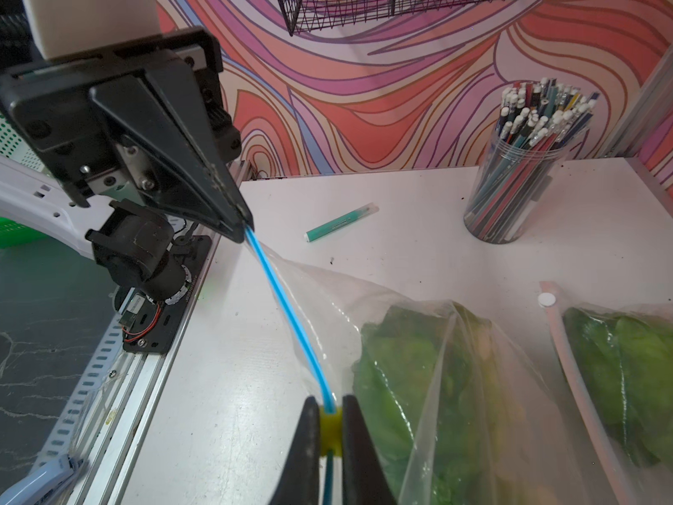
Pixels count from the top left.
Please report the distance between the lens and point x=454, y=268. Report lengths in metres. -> Looks like 0.42 m.
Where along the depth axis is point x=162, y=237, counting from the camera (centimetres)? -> 36 cm.
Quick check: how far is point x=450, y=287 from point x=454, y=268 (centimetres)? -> Roughly 3 cm.
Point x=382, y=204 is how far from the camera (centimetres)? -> About 50 cm.
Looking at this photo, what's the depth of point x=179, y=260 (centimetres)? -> About 47 cm.
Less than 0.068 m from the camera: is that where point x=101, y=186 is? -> no
